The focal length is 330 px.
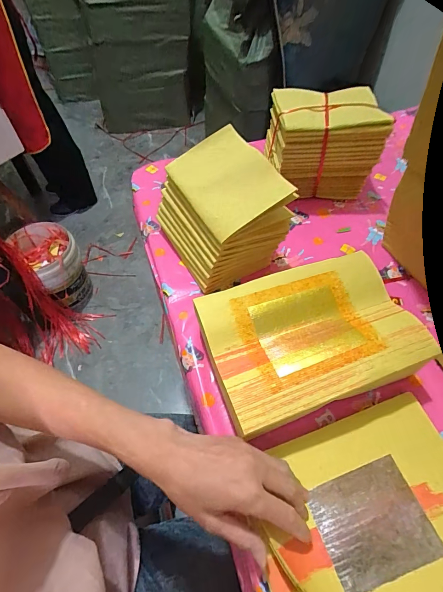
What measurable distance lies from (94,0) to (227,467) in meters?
2.018

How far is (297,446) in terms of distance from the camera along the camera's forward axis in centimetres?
35.7

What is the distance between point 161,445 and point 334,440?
19.2 centimetres

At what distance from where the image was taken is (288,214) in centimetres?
42.4

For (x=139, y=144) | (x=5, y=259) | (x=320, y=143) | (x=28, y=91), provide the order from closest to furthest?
(x=320, y=143)
(x=5, y=259)
(x=28, y=91)
(x=139, y=144)

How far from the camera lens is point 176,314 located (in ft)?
1.496

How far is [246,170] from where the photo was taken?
43.1 cm

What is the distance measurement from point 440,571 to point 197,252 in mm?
419

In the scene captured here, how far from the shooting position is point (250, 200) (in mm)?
406

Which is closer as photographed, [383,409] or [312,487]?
[312,487]

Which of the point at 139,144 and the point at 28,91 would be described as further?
the point at 139,144

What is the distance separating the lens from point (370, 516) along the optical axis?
0.323m

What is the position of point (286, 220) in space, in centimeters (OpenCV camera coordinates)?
(8.6, -9.9, 43.0)

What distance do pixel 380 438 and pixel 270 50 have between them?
1192 millimetres

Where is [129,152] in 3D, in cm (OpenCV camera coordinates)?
(-53.6, -83.5, 190.5)

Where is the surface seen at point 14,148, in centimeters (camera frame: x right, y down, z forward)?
(-68.8, -48.7, 108.7)

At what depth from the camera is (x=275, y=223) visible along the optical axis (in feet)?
1.386

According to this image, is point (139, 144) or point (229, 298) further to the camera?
point (139, 144)

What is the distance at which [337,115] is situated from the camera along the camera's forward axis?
0.477 m

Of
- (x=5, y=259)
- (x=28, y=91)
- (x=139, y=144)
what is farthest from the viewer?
(x=139, y=144)

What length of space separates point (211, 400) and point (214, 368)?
0.218 feet

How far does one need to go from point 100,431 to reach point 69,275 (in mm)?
1029

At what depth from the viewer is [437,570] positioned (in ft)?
0.980
